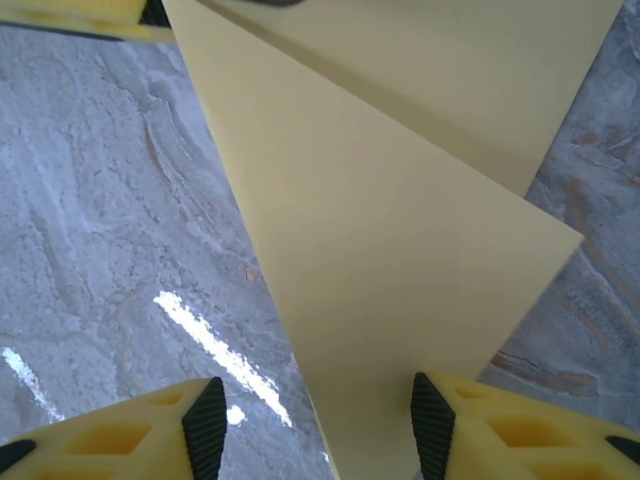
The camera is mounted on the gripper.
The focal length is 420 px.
- Tell me how far into the scene the point at (448, 428) sits, measured from the camera.
Options: 0.07 m | 0.03 m
- 0.07 m
- How far is the point at (22, 110) from me, looking through this camera?
Options: 0.16 m | 0.06 m | 0.10 m
- 0.16 m
- I'd like to know which is nearer the camera: the point at (260, 108) or the point at (51, 38).
Options: the point at (260, 108) | the point at (51, 38)
- the point at (260, 108)
